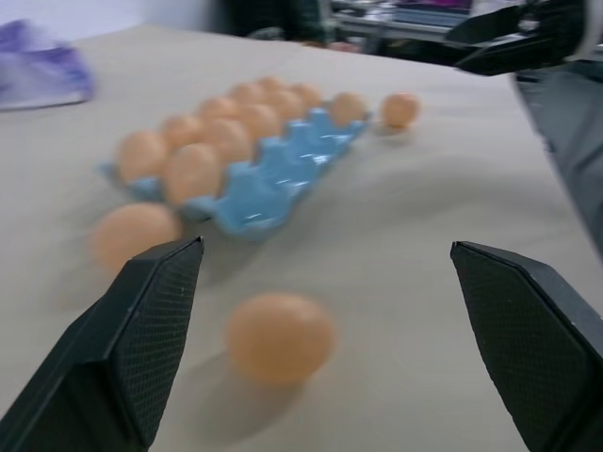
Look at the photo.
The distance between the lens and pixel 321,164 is 29 cm.
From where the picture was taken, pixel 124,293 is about 7 cm away.
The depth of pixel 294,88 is 38 cm.
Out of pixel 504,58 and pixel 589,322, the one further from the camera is pixel 504,58.
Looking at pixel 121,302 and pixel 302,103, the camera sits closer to pixel 121,302.
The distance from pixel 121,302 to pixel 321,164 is 24 cm.
